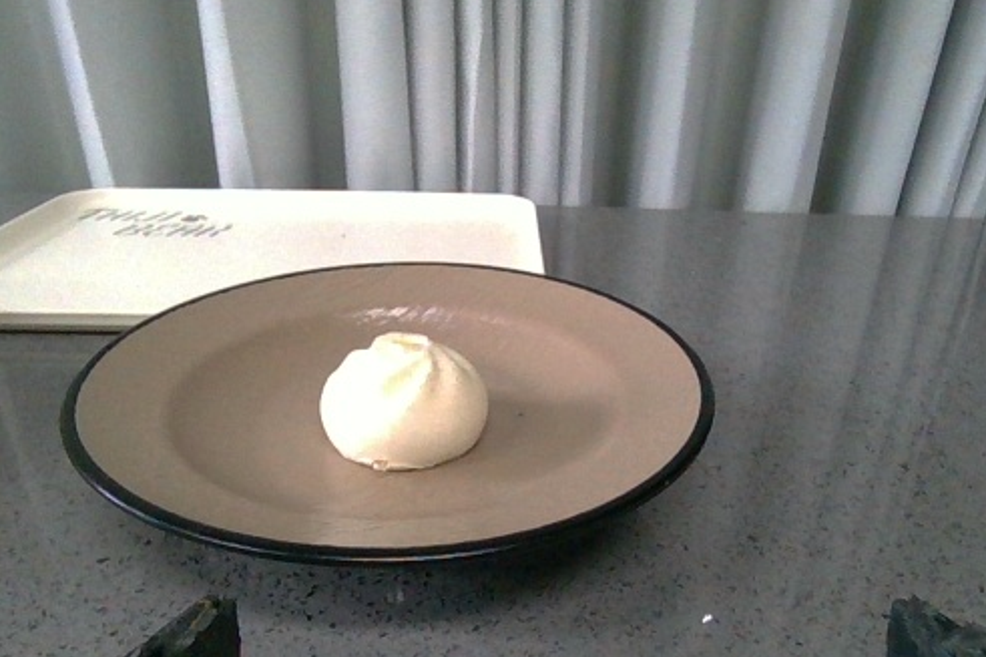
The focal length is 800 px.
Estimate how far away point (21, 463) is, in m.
0.323
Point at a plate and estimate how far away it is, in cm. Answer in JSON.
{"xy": [191, 426], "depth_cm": 28.8}
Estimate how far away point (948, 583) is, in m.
0.265
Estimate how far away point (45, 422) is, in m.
0.352
